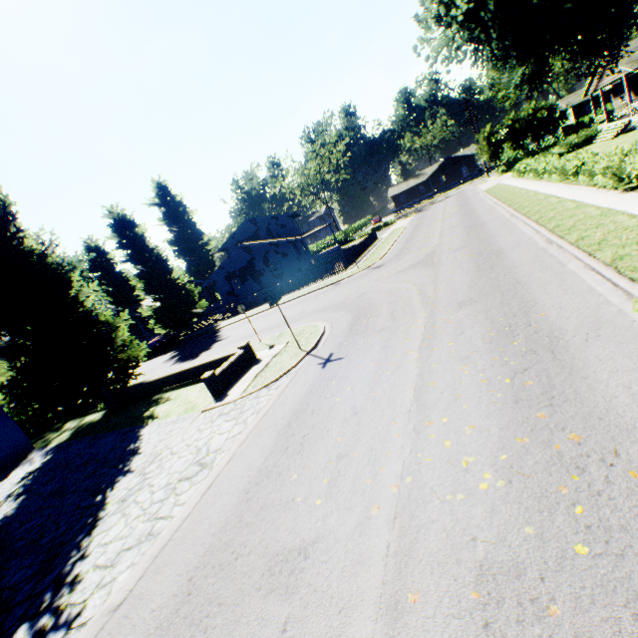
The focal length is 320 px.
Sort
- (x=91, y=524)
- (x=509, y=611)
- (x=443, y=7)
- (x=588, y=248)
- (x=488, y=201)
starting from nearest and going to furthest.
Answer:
(x=509, y=611) < (x=91, y=524) < (x=588, y=248) < (x=443, y=7) < (x=488, y=201)

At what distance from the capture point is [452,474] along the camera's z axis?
456 centimetres

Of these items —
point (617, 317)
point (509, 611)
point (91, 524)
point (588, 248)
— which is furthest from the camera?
point (588, 248)

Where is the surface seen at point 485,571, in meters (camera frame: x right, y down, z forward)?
(1.74, 2.63, 3.32)

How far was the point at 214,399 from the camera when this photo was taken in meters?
12.0

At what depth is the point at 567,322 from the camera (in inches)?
262

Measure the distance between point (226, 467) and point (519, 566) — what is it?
5.96 metres

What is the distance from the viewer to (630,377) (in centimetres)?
472

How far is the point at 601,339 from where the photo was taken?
5.73 m

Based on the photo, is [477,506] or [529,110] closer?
[477,506]

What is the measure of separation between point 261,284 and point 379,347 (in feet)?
95.9

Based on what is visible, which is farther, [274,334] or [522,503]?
[274,334]

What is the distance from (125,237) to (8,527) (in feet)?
101

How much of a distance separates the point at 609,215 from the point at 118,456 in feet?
62.6

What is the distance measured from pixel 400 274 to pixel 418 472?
44.9 ft

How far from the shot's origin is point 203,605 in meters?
4.41

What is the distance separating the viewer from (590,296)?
7152 millimetres

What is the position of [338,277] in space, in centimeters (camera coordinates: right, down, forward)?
(158, -336, 2589)

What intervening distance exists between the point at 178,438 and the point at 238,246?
93.0 feet

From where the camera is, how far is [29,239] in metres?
16.0

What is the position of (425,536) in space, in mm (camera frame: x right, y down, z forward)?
(1307, 2681, 3926)

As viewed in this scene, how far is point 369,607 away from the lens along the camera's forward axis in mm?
3498

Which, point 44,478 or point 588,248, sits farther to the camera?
point 44,478
